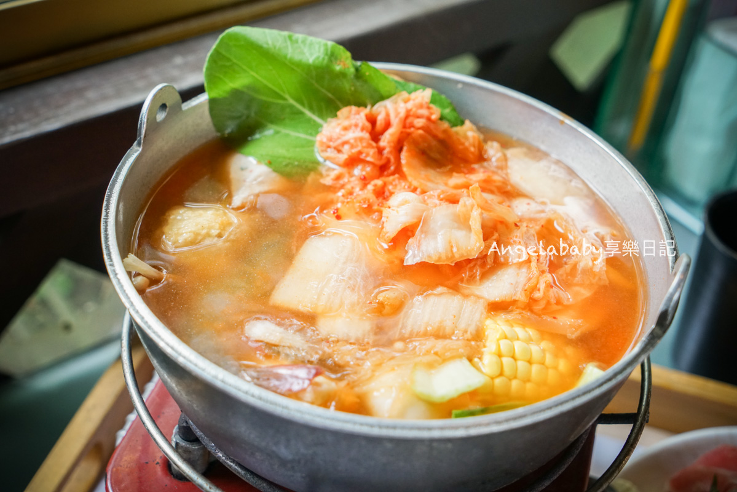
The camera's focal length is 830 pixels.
Need depth of the pot side handle lug seen at [669, 304] from the camera. Measure in centimeters.
Answer: ~30.1 cm
Which is farther from the spot the photo was taken from, the spot at [8, 242] or the metal pot rim seen at [340, 417]?
Answer: The spot at [8, 242]
Kindly provide the distance between the metal pot rim seen at [340, 417] and the spot at [8, 242]. Measure in centimeters.
Answer: ~31.2 cm
Give me the depth of the corn cob segment seen at [525, 362]. Measure in centimeters.
Answer: ~33.7 cm
